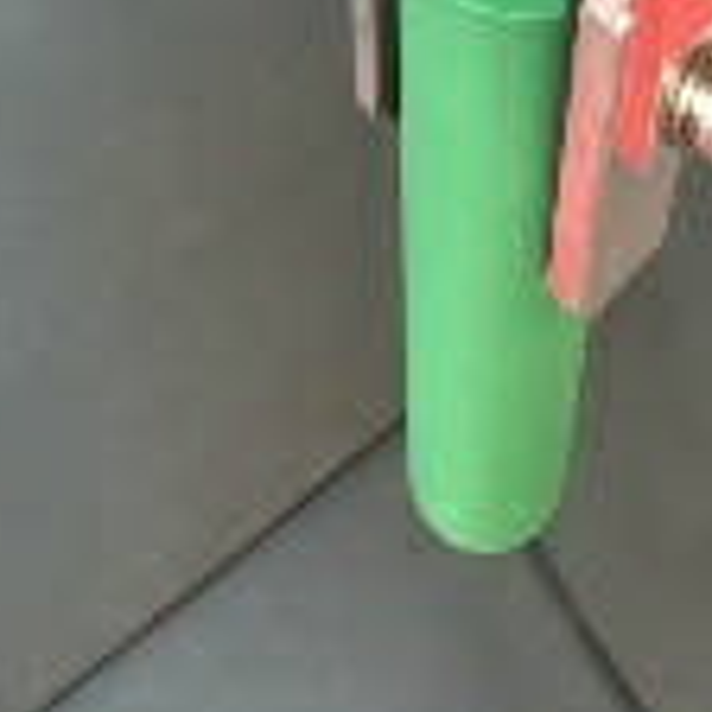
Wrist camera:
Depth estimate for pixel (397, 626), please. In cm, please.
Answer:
42.0 cm.
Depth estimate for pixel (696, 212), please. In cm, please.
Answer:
37.4 cm.
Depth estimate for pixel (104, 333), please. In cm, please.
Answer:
40.2 cm.
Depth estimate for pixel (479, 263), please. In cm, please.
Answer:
14.8 cm.
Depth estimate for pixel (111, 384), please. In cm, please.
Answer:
40.5 cm.
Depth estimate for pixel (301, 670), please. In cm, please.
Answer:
41.6 cm.
